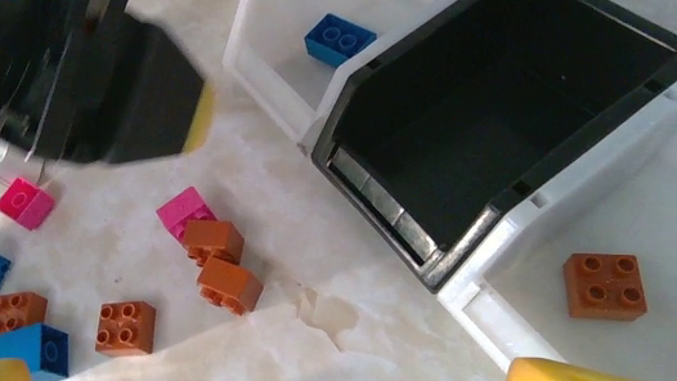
Along the image's vertical axis, the orange brick at x=231, y=287 is displaced from the pink lego at x=187, y=206 in this direction: down.
In image terms, the vertical direction the pink lego at x=187, y=206 must move to reach the black container at x=488, y=101 is up.
Since the orange brick at x=231, y=287 won't move, the orange-brown lego at x=605, y=290 must go to the left in the image to meet it.
If the orange-brown lego at x=605, y=290 were picked up and set down at the pink lego at x=187, y=206, it would have traveled across the image to the left.
The black container at x=488, y=101 is the target; the vertical direction the orange-brown lego at x=605, y=290 needs to travel in the image is up.
